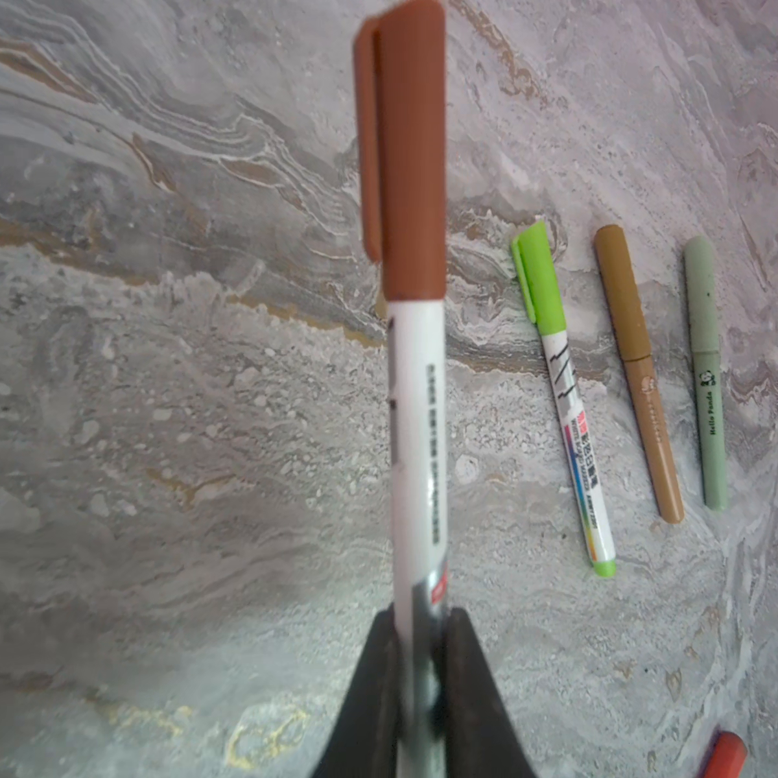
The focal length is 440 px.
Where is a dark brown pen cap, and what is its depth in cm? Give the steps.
Location: (400, 39)
Endpoints: (359, 151), (445, 150)
Span in the image = sqrt((445 - 359)^2 + (151 - 150)^2) = 86 px
Physical span: about 1.3 cm
Depth = focal length * physical span / span in the image = 440 * 1.3 / 86 = 6.7 cm
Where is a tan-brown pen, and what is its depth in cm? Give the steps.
Location: (608, 241)
Endpoints: (605, 226), (677, 522)
Span in the image = sqrt((677 - 605)^2 + (522 - 226)^2) = 305 px
Physical span: about 13.7 cm
Depth = focal length * physical span / span in the image = 440 * 13.7 / 305 = 19.8 cm
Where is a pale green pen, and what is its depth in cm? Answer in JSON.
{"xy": [699, 252], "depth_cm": 23.5}
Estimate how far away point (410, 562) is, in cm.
7.9
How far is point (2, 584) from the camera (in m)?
0.10
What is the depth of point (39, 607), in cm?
9.9
